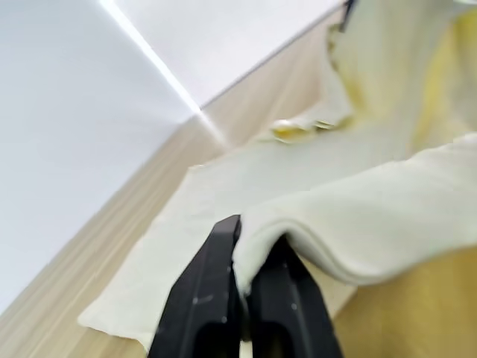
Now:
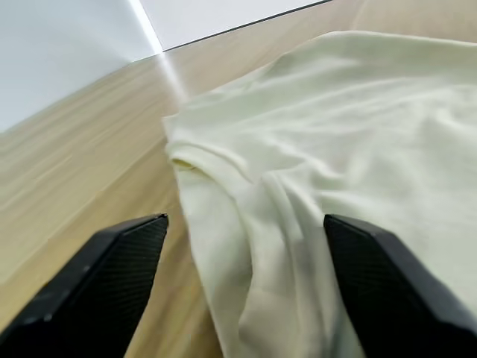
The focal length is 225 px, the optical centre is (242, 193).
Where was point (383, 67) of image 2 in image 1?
[305, 86]
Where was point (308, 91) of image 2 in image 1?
[274, 106]
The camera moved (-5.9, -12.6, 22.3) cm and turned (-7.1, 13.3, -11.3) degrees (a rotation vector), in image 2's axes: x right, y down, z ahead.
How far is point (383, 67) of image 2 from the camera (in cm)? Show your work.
In image 1: (305, 86)
Lens distortion: small
Corrected for the turn = (305, 86) rotated by (7.1, -13.3, 11.3) degrees = (276, 66)
Disparity in x = 276 − 383 = -107 px
Pixels from centre = 276 − 242 = 34 px
Depth = (focal length × move right − pixels from centre × move ahead) ÷ disparity = (225 × (-5.9) − 34 × 22.3) ÷ (-107) = (-1327.5 − 758.2) ÷ (-107) = -2085.7 ÷ (-107) = 19.5 cm
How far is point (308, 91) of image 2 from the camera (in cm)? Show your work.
In image 1: (274, 106)
Lens distortion: small
Corrected for the turn = (274, 106) rotated by (7.1, -13.3, 11.3) degrees = (242, 77)
Disparity in x = 242 − 308 = -66 px
Pixels from centre = 242 − 242 = 0 px
Depth = (focal length × move right − pixels from centre × move ahead) ÷ disparity = (225 × (-5.9) − 0 × 22.3) ÷ (-66) = (-1327.5 − 0) ÷ (-66) = -1327.5 ÷ (-66) = 20.1 cm
